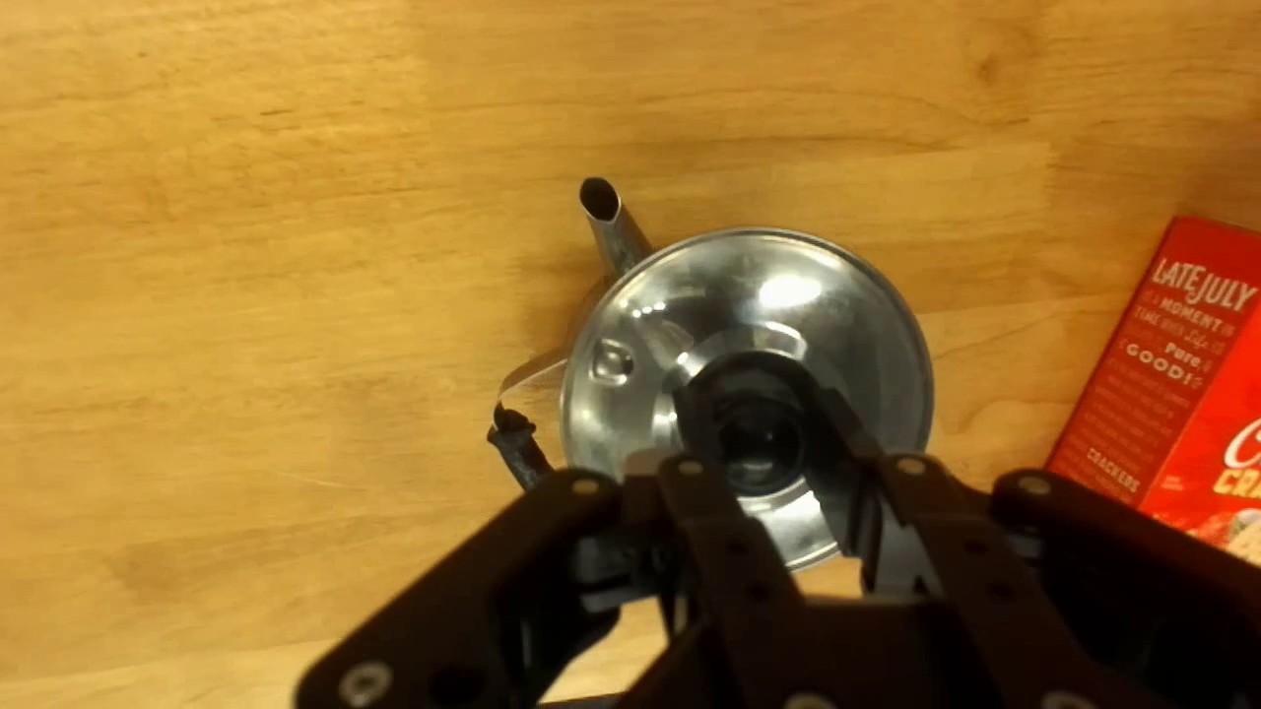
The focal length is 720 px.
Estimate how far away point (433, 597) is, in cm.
9.3
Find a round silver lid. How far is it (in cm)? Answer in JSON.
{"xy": [746, 289], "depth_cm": 17.2}
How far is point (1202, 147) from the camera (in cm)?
32.7
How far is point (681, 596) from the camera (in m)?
0.104
